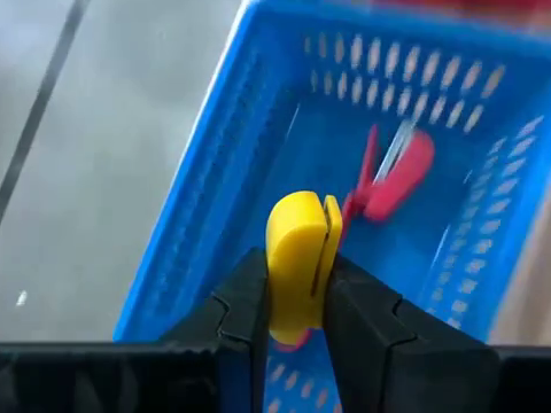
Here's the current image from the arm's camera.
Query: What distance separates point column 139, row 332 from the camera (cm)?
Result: 13.5 centimetres.
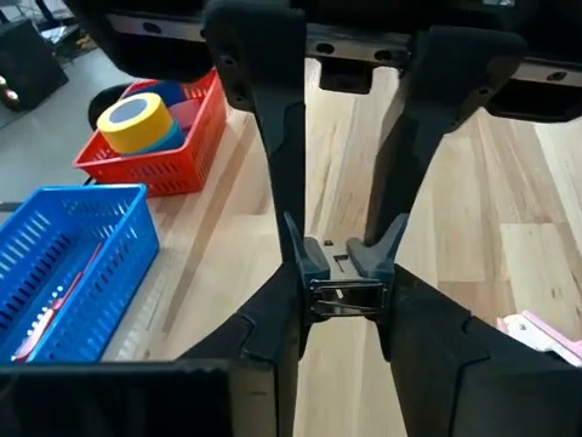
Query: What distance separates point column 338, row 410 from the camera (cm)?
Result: 21.2 centimetres.
